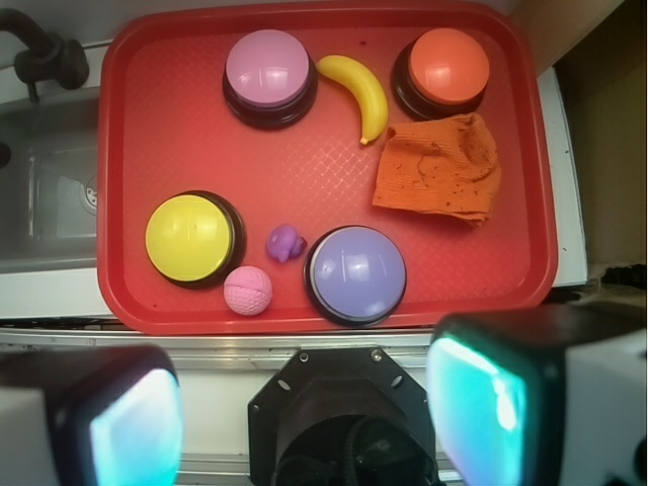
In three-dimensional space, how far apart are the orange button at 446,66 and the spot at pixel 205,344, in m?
roughly 0.324 m
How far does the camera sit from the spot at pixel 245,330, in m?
roughly 0.289 m
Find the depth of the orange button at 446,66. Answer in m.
roughly 0.279 m
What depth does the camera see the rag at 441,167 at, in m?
roughly 0.285 m
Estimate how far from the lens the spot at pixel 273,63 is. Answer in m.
roughly 0.286 m
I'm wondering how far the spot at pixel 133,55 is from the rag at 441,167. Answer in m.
roughly 0.318 m
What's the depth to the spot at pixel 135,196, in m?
roughly 0.310 m
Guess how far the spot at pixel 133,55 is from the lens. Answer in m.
roughly 0.319 m
